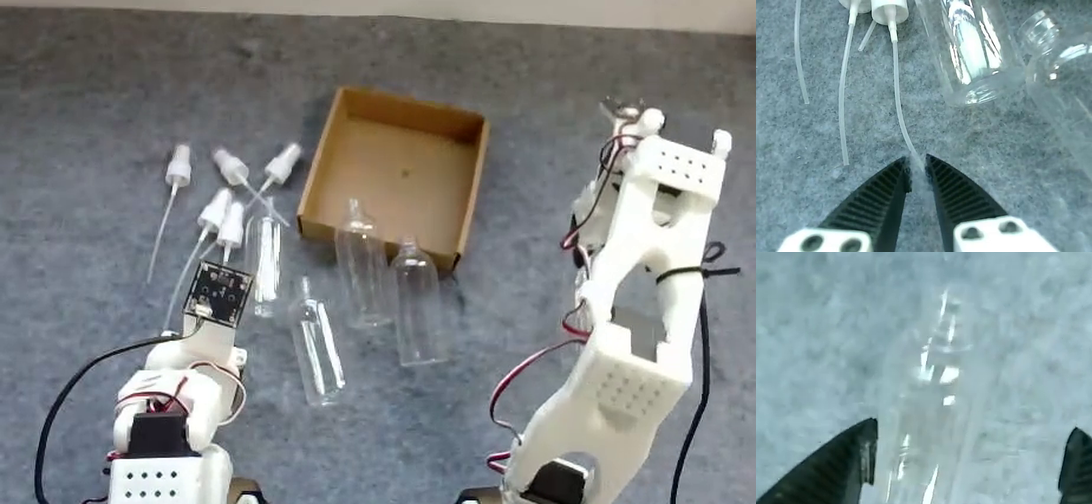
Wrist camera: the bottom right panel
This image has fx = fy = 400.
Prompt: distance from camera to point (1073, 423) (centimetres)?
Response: 18.6 centimetres

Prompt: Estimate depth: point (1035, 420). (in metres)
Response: 0.185 metres

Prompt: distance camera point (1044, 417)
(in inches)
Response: 7.3 inches

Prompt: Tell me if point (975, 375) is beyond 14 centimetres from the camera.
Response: yes

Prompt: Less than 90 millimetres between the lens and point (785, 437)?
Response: no

